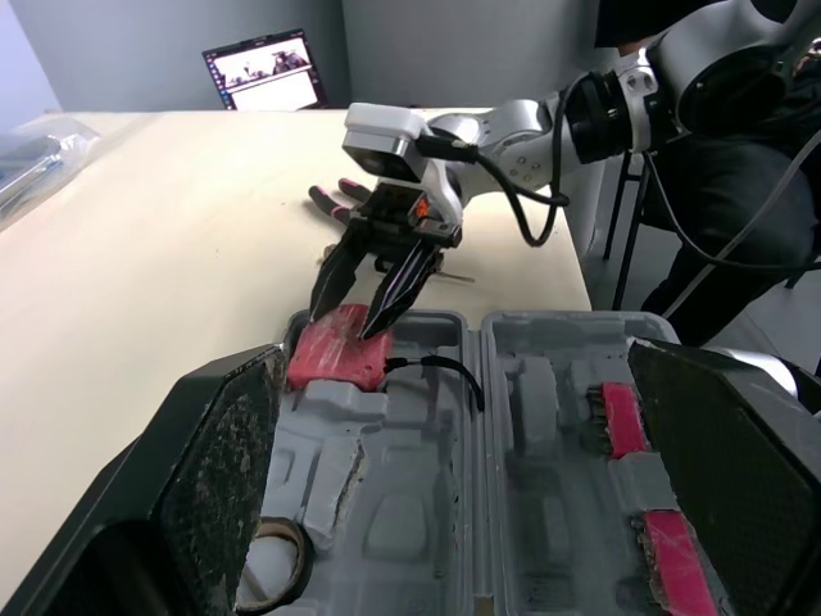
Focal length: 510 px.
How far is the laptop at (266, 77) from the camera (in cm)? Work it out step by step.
Actual span ~ 20.8 cm
Edges: (218, 90), (314, 66)
Apparent span = sqrt((314 - 218)**2 + (90 - 66)**2) = 99 px
Distance from the camera = focal length * actual span / apparent span = 510 * 20.8 / 99 = 107.2 cm
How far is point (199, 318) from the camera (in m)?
0.371
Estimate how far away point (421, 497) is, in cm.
23.5
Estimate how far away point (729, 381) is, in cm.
7.3
